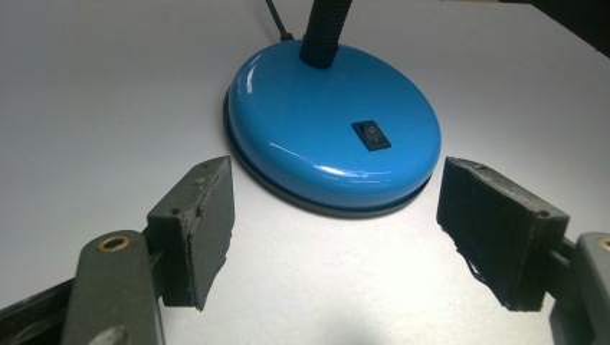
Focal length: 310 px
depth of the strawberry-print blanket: no strawberry-print blanket in view
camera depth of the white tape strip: no white tape strip visible
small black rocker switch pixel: (371, 134)
